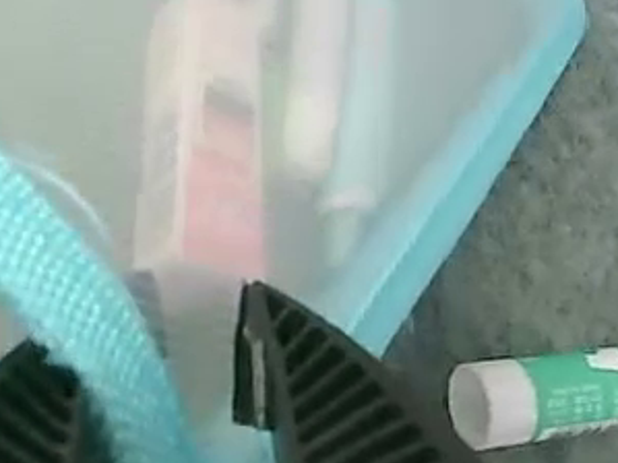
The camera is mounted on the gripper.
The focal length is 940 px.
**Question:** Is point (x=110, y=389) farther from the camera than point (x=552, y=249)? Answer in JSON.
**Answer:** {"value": false}

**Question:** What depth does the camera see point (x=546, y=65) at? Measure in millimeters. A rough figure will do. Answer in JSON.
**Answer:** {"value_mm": 260}

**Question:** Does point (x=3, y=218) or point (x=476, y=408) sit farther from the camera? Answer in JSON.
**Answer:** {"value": "point (x=476, y=408)"}

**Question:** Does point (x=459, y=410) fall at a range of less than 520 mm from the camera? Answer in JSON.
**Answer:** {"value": true}

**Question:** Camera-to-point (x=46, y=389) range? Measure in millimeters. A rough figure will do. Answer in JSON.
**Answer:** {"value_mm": 109}

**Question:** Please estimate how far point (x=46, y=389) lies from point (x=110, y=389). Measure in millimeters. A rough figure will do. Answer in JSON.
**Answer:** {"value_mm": 10}

